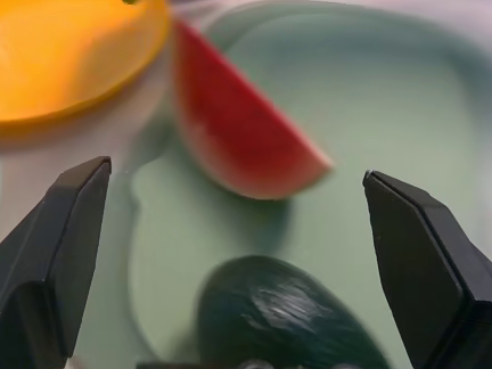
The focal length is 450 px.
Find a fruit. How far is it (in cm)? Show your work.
Position in the image: (262, 309)
Endpoints: (198, 309), (353, 316)
Apparent size = sqrt((353 - 198)^2 + (316 - 309)^2) = 155 px
Real size ≈ 5.7 cm
Depth = focal length * real size / apparent size = 450 * 5.7 / 155 = 16.5 cm
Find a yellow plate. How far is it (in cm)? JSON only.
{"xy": [44, 41], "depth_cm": 36.7}
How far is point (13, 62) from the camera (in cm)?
35.3
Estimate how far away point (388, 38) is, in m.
0.332
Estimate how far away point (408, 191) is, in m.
0.106
